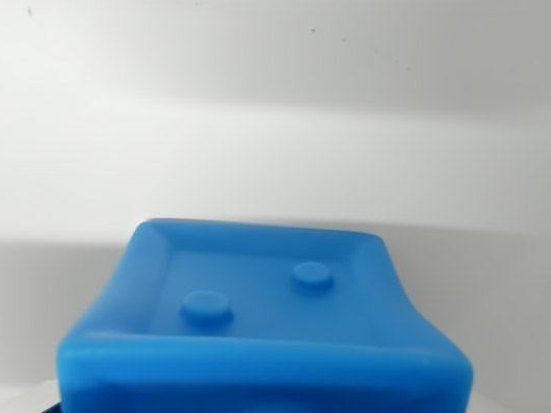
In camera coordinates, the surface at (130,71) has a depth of 105 millimeters.
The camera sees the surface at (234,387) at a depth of 73 millimeters.
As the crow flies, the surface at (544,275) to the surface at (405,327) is 53 millimeters.
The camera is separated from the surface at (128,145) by 109 millimeters.
